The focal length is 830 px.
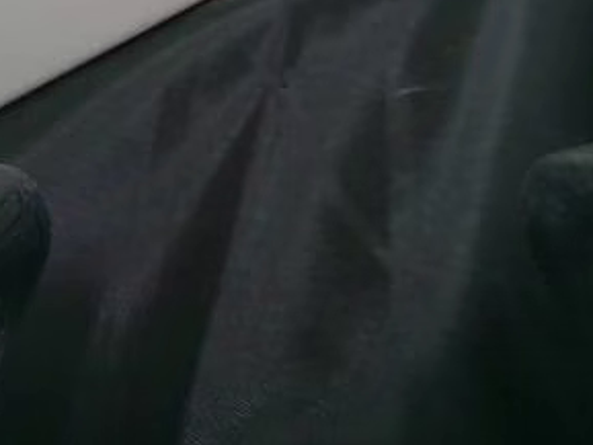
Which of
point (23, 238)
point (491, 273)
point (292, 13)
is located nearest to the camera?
point (23, 238)

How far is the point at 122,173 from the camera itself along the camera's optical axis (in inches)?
4.99

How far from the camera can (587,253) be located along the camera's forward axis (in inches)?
3.50

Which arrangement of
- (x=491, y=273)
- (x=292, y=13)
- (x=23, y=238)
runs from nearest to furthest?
1. (x=23, y=238)
2. (x=491, y=273)
3. (x=292, y=13)

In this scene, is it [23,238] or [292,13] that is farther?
[292,13]

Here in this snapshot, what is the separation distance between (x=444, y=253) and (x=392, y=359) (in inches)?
0.79

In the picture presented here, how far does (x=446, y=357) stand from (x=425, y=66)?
0.07 m

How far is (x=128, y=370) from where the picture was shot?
10.4 centimetres

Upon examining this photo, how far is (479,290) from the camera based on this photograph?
11.6 centimetres

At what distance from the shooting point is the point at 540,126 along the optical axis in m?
0.14

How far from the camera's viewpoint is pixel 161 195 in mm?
124

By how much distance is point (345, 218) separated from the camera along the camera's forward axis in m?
0.12

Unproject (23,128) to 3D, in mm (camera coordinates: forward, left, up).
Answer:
(132, 45, 16)

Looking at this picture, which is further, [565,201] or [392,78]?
[392,78]

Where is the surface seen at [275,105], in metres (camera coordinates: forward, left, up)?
(0.142, 0.004, 0.020)

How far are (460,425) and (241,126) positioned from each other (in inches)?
2.35

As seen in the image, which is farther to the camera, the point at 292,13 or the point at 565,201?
the point at 292,13

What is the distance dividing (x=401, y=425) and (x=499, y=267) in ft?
0.10

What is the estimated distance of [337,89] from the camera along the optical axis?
0.481ft

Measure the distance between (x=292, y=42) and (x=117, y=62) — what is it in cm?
3.4

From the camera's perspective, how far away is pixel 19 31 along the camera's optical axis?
0.404 ft

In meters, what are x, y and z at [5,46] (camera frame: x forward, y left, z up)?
(0.123, 0.045, 0.027)
